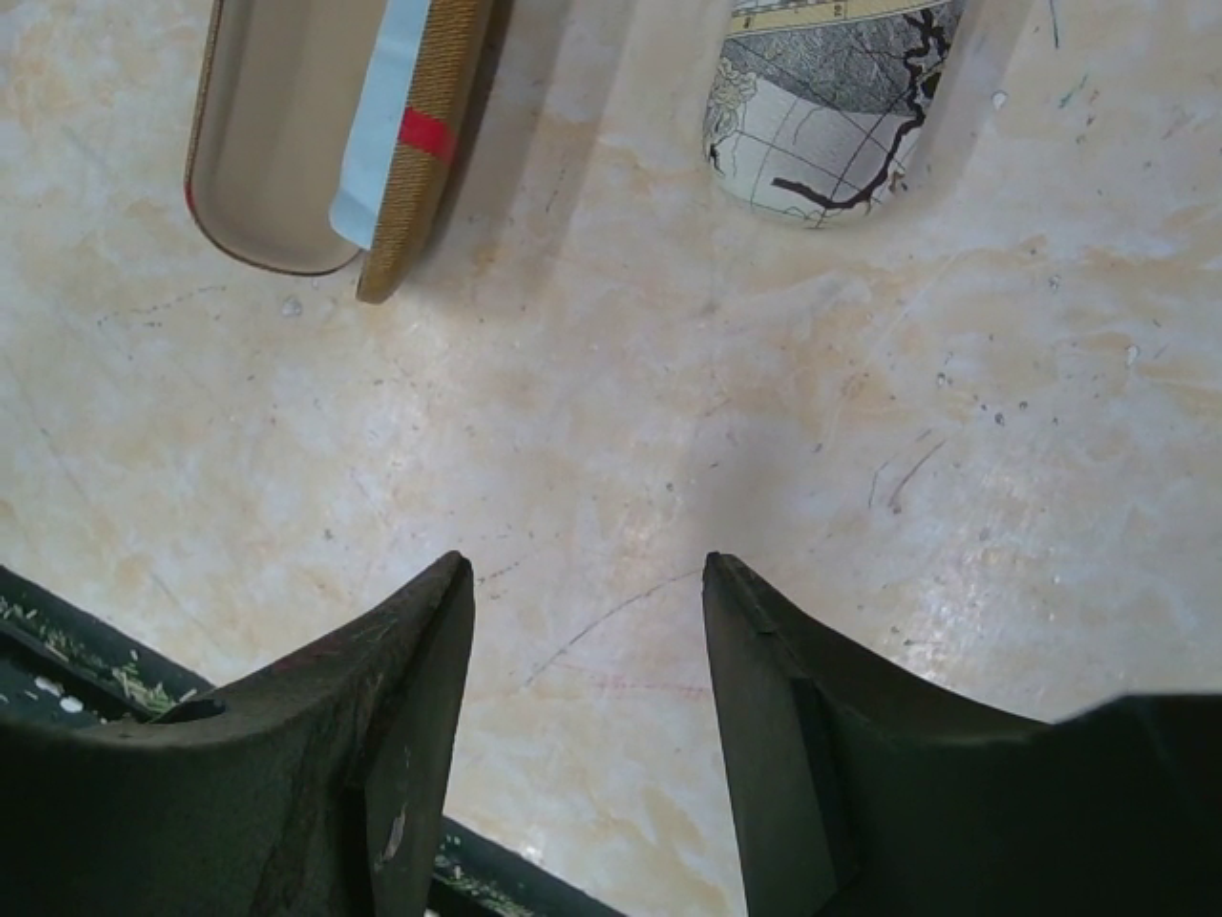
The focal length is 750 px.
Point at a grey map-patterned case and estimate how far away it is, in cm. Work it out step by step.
Location: (825, 85)
Opposite edges: (718, 70), (924, 123)
Span in the image = sqrt((924 - 718)^2 + (123 - 70)^2) = 213 px
True span ≈ 5.7 cm
Depth = focal length * true span / span in the image = 750 * 5.7 / 213 = 20.1 cm
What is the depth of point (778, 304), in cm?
24.1
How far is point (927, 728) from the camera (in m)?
0.065
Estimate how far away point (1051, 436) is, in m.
0.223
